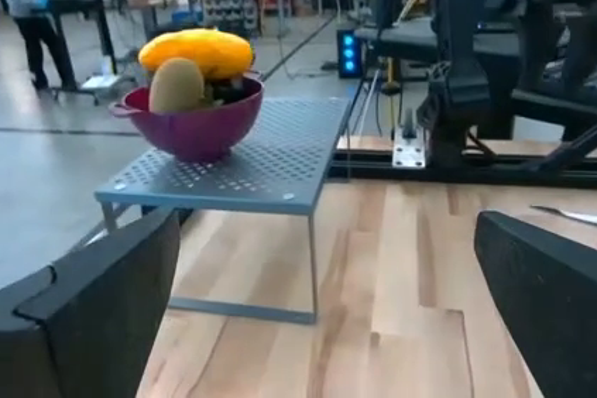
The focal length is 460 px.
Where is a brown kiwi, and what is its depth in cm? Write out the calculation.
Location: (174, 86)
Edges: (150, 87), (203, 82)
Size in the image = sqrt((203 - 150)**2 + (87 - 82)**2) = 53 px
Actual size ~ 5.4 cm
Distance = focal length * actual size / size in the image = 460 * 5.4 / 53 = 46.9 cm
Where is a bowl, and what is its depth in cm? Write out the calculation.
Location: (192, 122)
Edges: (136, 127), (257, 117)
Size in the image = sqrt((257 - 136)**2 + (127 - 117)**2) = 121 px
Actual size ~ 11.8 cm
Distance = focal length * actual size / size in the image = 460 * 11.8 / 121 = 44.9 cm
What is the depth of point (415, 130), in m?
0.837
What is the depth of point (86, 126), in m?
3.612
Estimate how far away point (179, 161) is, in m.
0.503
